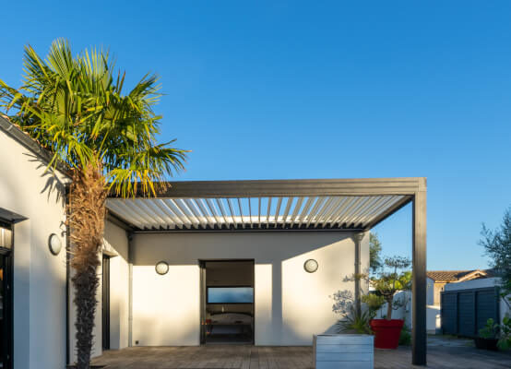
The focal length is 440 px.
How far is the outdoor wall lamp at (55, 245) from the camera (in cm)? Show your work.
Endpoints: (54, 233), (55, 255)
Physical span ≈ 30.5 cm
Span in pixels = √((55 - 54)² + (255 - 233)²) = 22 px
Depth = focal length × physical span / span in pixels = 440 × 30.5 / 22 = 610.0 cm
